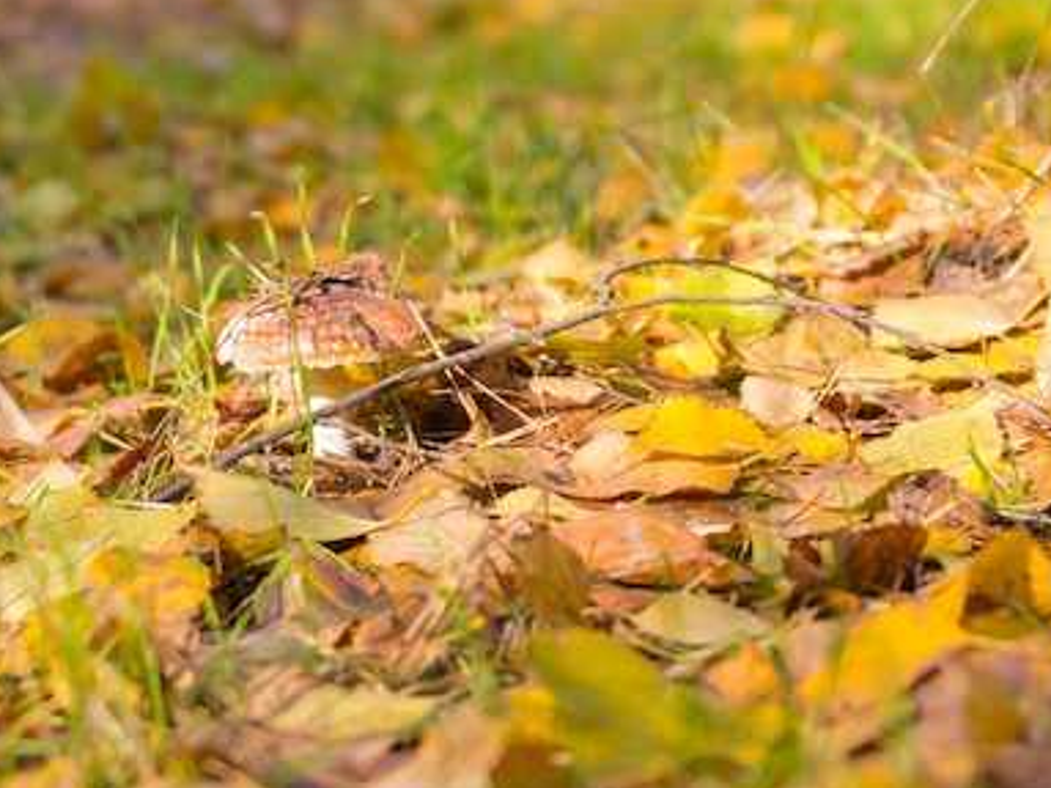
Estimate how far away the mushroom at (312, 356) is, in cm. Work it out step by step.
Endpoints: (391, 266), (268, 394)
Real span: about 6.4 cm
Apparent span = sqrt((391 - 268)^2 + (394 - 266)^2) = 178 px
Focal length: about 2560 px
Depth = focal length * real span / apparent span = 2560 * 6.4 / 178 = 92.0 cm
